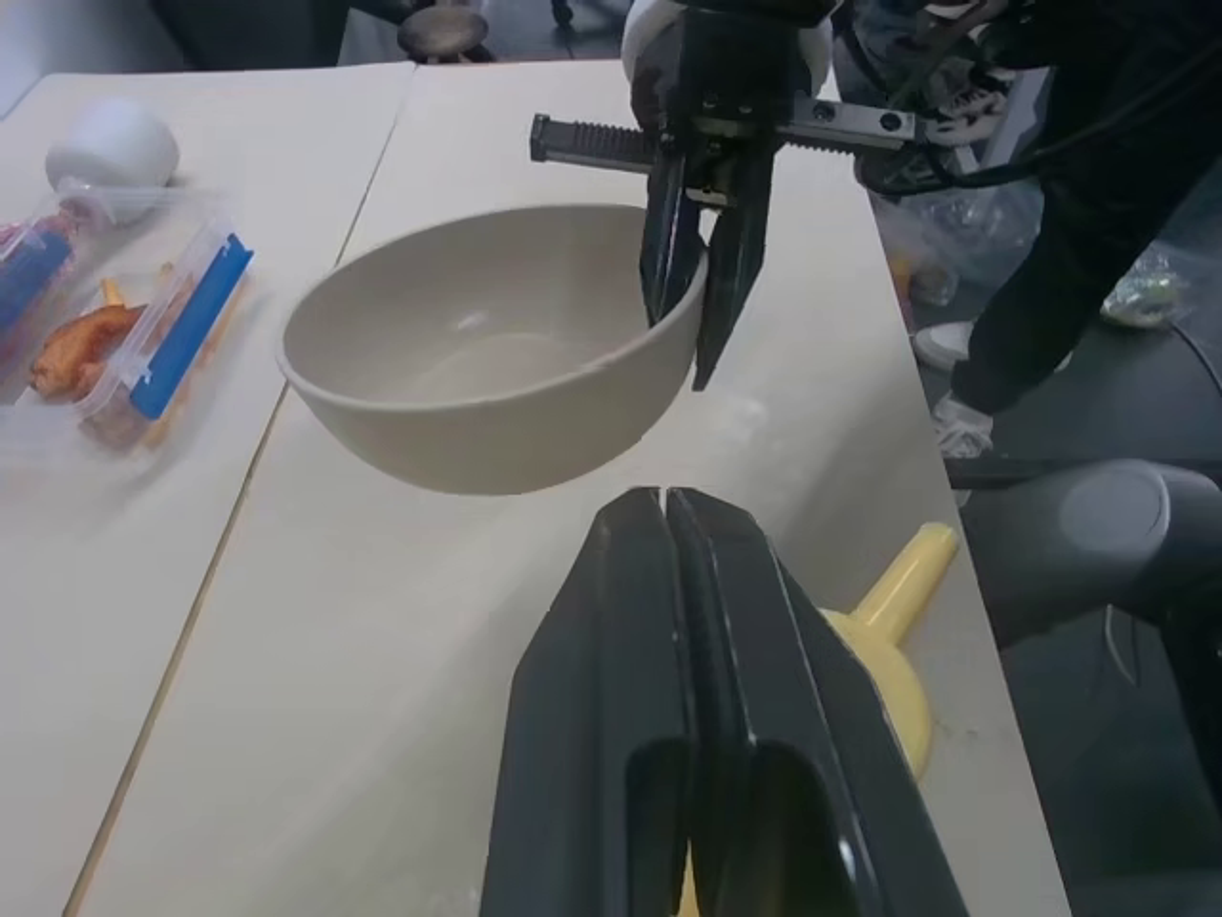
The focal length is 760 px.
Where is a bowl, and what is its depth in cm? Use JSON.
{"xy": [482, 354], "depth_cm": 27.8}
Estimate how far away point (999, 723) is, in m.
0.309
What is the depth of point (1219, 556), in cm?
39.2
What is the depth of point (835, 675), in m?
0.064
